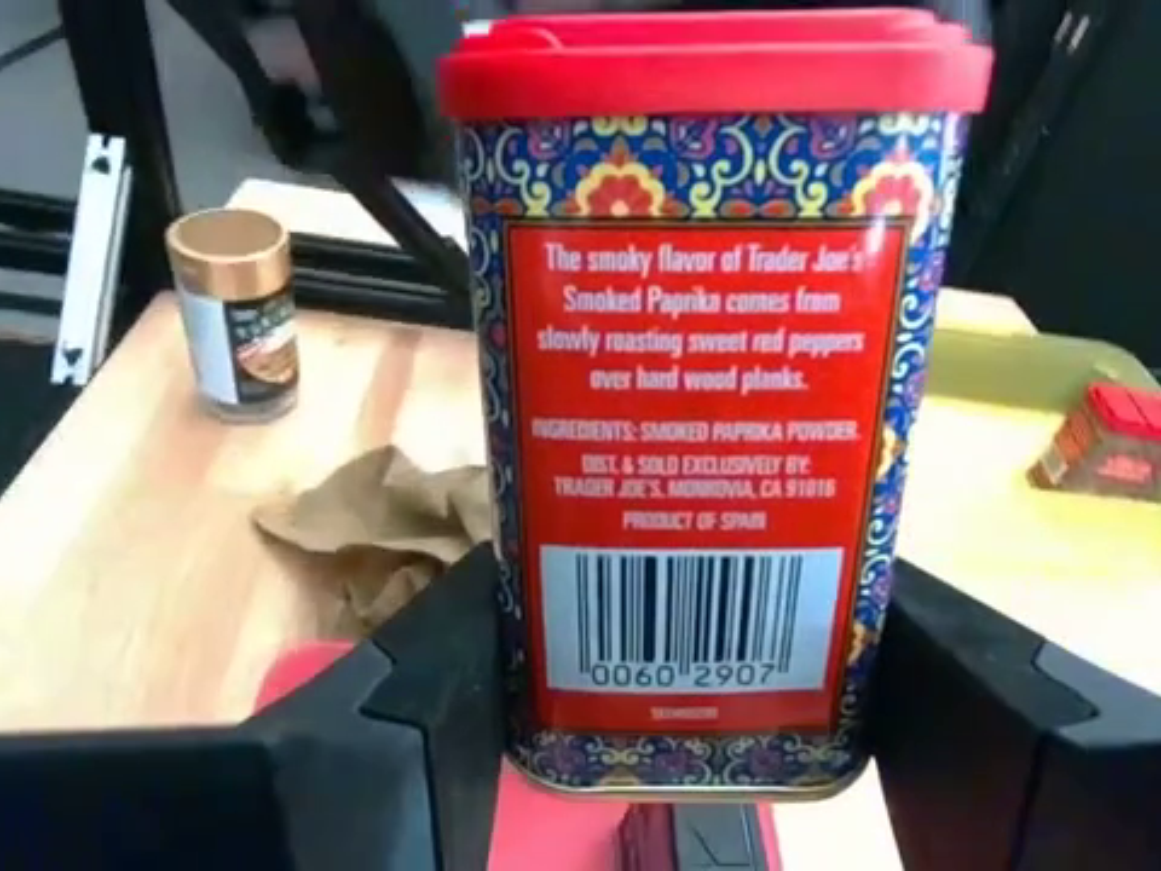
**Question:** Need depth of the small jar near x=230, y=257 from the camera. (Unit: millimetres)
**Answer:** approximately 397 millimetres

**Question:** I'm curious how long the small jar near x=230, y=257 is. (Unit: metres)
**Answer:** approximately 0.121 metres

